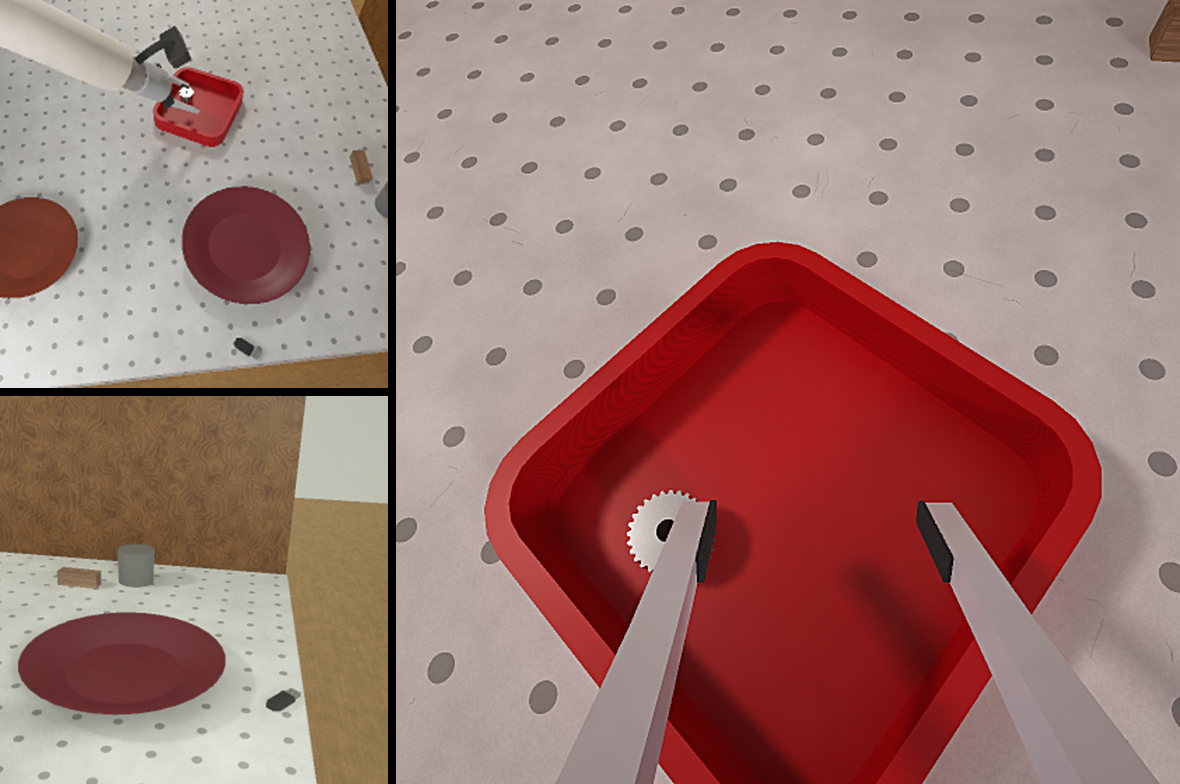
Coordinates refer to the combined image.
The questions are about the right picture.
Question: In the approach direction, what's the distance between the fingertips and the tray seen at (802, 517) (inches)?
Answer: 1.6 inches

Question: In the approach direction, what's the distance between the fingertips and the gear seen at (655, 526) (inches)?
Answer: 1.1 inches

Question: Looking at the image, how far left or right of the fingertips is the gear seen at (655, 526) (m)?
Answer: 0.048 meters left

